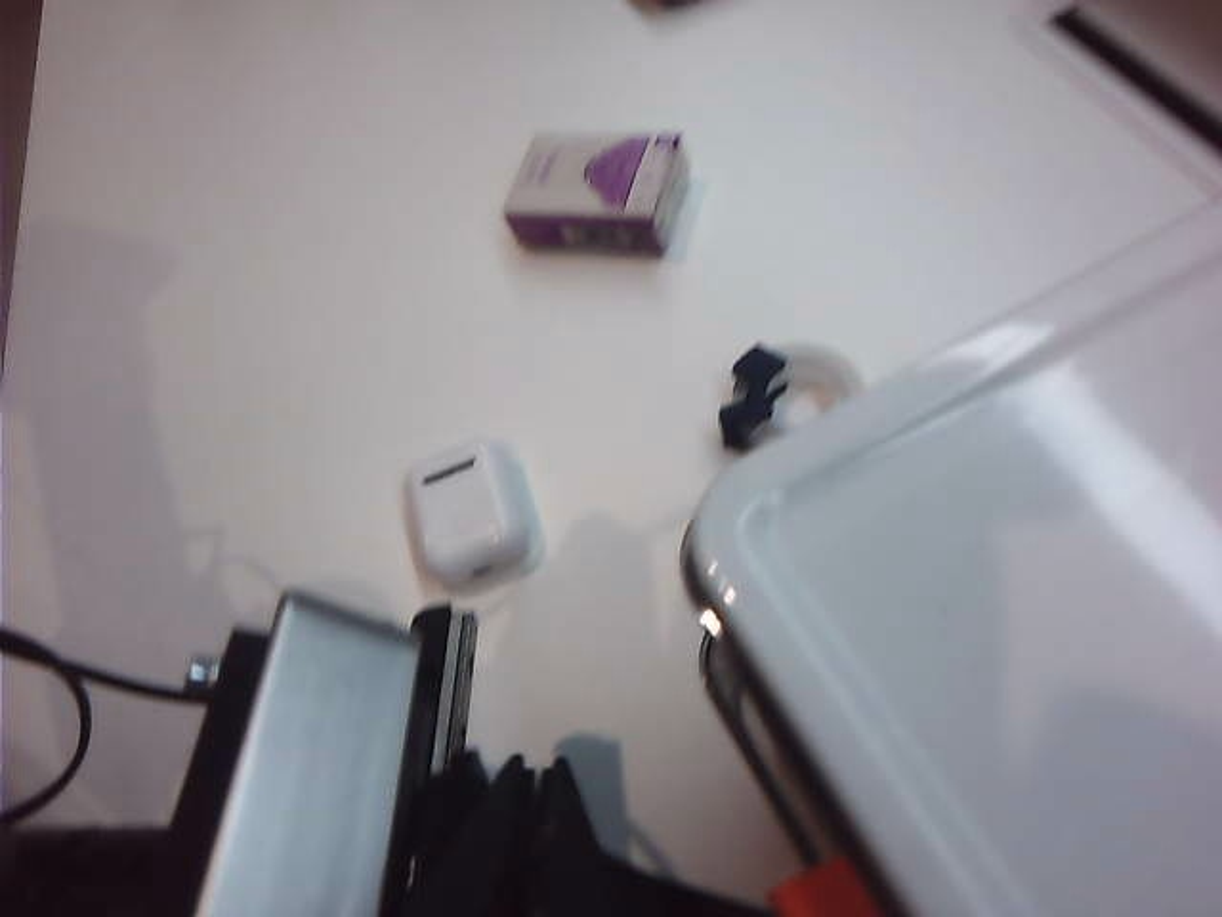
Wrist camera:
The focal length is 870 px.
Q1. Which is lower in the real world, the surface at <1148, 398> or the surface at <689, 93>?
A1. surface at <689, 93>

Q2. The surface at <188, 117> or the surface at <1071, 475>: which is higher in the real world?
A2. surface at <1071, 475>

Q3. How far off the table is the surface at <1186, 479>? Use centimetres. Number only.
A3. 15.7

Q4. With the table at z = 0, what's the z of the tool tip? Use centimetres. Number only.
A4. 19.1

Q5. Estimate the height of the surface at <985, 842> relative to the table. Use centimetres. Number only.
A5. 15.7

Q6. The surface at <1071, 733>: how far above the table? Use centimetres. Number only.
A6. 15.8

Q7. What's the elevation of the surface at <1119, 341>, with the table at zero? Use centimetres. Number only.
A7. 15.7

